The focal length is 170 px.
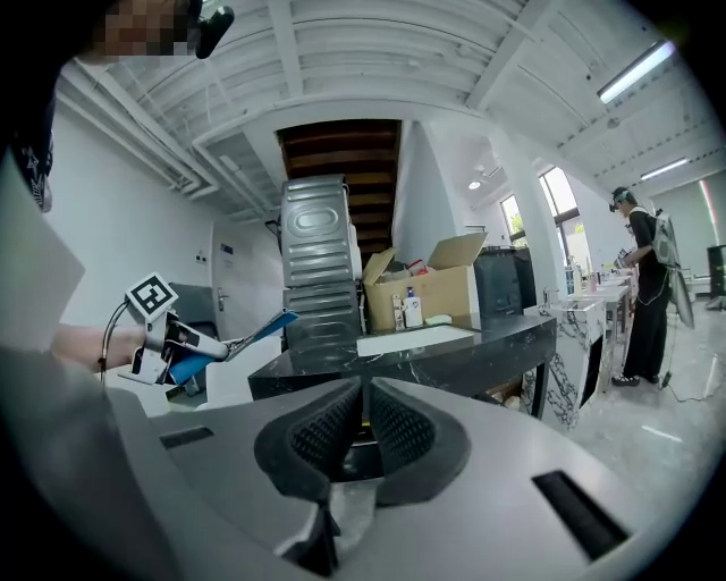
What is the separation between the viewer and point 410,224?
2116 mm

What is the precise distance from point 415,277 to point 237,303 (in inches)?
114.42

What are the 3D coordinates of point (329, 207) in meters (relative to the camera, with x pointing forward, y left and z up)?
(1.175, 0.269, 0.632)

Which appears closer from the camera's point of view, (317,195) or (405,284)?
(405,284)

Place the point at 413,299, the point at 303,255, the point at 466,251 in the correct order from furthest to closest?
the point at 303,255
the point at 466,251
the point at 413,299

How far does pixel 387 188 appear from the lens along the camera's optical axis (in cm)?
212.4

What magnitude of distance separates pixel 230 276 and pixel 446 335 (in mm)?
3107

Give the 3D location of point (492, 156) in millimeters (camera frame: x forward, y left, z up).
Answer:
(1635, -1731, 1860)

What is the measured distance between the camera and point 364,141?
1570 millimetres

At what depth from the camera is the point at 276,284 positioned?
13.498 ft

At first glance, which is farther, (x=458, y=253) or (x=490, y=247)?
(x=490, y=247)

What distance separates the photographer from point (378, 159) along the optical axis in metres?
1.716

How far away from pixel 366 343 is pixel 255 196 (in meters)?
2.680

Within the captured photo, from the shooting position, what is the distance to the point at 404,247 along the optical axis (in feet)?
8.101

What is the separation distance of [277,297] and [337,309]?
141.38 inches

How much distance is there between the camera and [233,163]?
1339mm

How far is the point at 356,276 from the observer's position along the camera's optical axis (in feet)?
3.967

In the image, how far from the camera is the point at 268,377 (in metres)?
0.363

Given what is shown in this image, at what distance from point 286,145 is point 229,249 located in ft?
6.319

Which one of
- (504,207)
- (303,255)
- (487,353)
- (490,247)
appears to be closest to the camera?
(487,353)

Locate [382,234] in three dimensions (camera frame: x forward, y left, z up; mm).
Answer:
(2671, -274, 937)

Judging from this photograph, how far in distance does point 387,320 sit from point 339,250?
1.952 ft

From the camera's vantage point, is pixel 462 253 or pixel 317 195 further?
pixel 317 195
